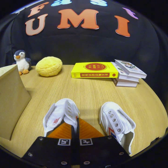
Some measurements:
How far away does the yellow hardcover book @ [94, 70] sit from the point where this was shot?
42.2 centimeters.

Does the spot at pixel [115, 64] sit beyond the 30 centimeters mark from the camera? Reply YES or NO.
YES.

In terms of distance from the camera, by what margin does the spot at pixel [81, 55] exceed the spot at pixel [56, 97]?
36.4 centimeters.

what depth is the spot at pixel [129, 83] at
40.2 centimeters.

Where along the depth axis is the spot at pixel [28, 98], counting from the camera?
24.2 centimeters.

Does the spot at pixel [98, 59] fall at a range of less than 40 centimeters from the camera? Reply YES or NO.
NO.

Say the depth of the spot at pixel [67, 128].
10.0 centimeters.

